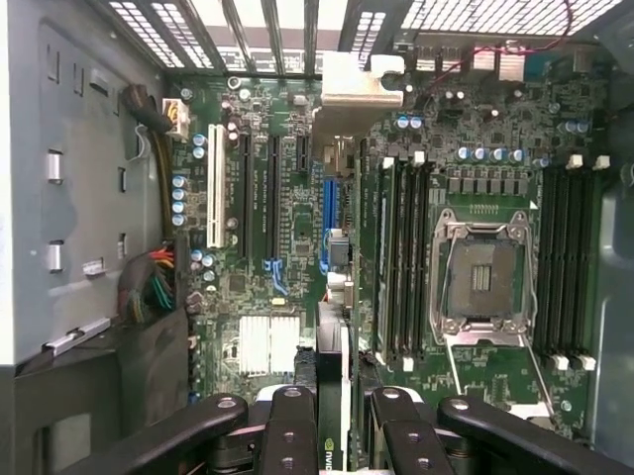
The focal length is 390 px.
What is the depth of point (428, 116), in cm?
28.5
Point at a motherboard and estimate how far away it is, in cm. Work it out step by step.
Position in the image: (466, 200)
Endpoints: (191, 253), (594, 253)
Apparent size = 594 - 191 = 403 px
True size: about 30.2 cm
Depth = focal length * true size / apparent size = 390 * 30.2 / 403 = 29.2 cm
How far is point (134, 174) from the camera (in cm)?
24.0
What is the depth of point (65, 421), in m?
0.159
